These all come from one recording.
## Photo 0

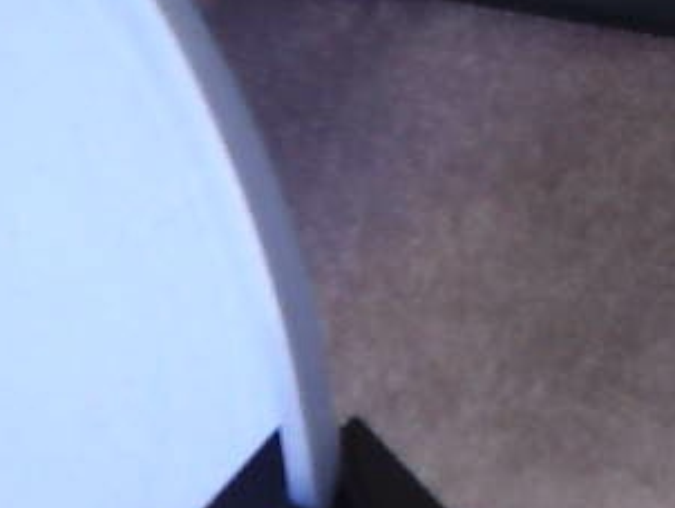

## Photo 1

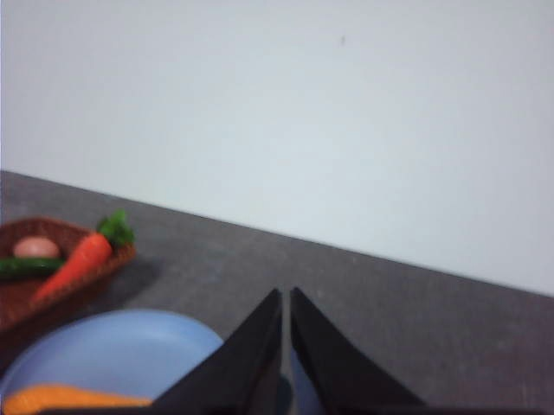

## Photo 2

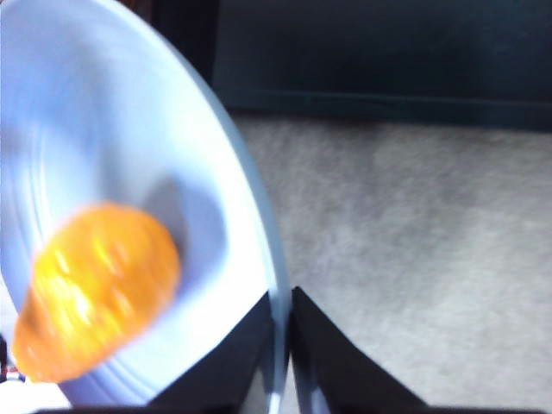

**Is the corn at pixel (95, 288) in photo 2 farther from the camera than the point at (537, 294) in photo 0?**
No.

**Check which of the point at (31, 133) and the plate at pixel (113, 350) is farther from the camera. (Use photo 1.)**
The point at (31, 133).

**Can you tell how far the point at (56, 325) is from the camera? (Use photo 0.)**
144 mm.

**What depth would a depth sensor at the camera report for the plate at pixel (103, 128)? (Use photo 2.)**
150 mm.

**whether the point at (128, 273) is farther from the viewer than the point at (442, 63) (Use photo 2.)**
No.

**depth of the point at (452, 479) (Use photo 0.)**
268 mm.

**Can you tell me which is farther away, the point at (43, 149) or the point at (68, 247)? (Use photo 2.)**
The point at (43, 149).

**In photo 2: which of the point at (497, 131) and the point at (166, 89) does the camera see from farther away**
The point at (497, 131).

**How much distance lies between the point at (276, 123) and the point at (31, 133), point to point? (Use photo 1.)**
561 mm.

